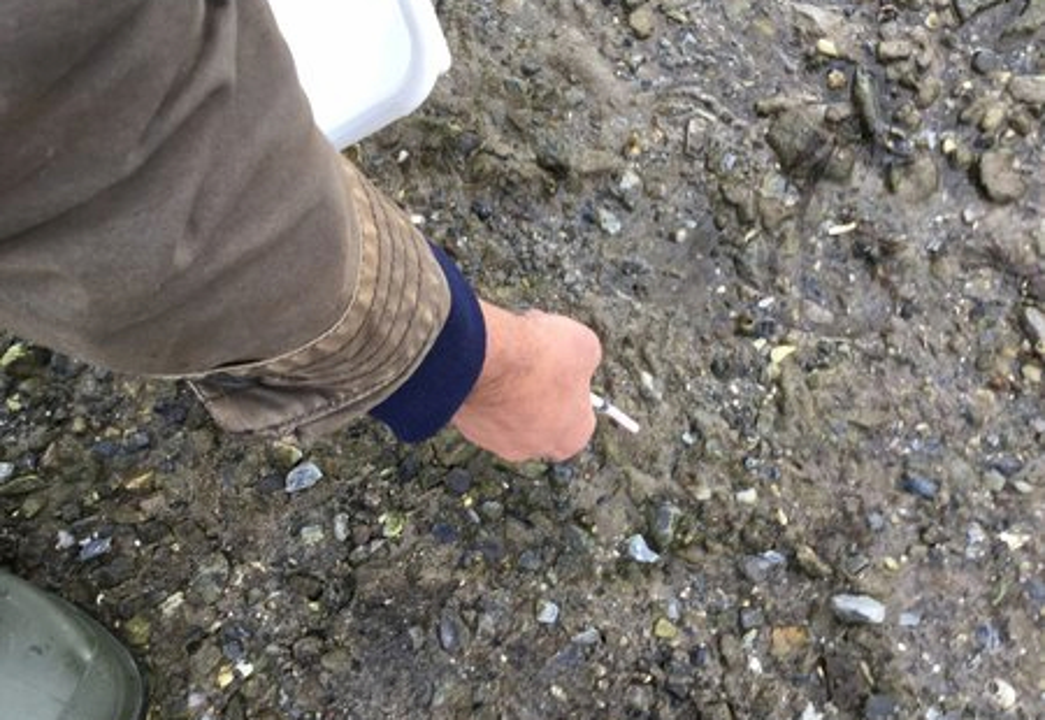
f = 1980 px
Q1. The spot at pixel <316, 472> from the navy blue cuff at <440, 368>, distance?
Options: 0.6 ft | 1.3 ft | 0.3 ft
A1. 0.6 ft

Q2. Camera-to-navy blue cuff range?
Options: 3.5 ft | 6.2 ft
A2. 3.5 ft

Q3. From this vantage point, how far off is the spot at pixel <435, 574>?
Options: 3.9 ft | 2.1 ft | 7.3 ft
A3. 3.9 ft

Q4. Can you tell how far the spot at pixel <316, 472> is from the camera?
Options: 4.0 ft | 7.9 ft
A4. 4.0 ft

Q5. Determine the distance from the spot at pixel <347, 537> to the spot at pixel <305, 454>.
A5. 0.2 ft.

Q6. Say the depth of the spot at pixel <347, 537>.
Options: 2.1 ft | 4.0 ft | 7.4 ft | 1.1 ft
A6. 4.0 ft

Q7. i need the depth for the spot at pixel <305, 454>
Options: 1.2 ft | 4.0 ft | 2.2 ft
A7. 4.0 ft

